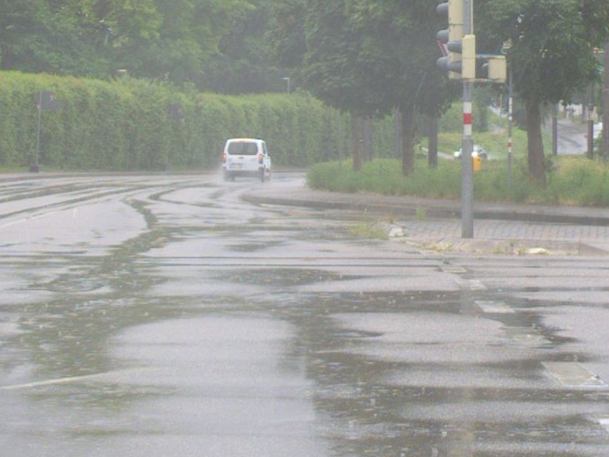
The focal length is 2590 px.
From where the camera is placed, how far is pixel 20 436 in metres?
12.4

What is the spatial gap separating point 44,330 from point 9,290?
4.27 m

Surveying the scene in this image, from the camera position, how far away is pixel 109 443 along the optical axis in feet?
39.9

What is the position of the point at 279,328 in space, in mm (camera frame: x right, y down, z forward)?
(-184, 740, 19321)

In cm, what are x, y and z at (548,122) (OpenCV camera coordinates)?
(518, -222, 5511)

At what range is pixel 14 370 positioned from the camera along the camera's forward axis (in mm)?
16107

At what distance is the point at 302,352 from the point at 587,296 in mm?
6488

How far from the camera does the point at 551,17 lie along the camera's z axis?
55.0m

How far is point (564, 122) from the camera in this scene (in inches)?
2170

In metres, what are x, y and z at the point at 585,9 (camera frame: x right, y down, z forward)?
(5.63, -4.35, 51.77)

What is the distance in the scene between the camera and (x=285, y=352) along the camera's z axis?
17.1 meters

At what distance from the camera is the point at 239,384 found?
15012 millimetres

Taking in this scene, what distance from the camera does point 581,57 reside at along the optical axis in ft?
177

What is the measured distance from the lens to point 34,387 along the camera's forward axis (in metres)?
15.1
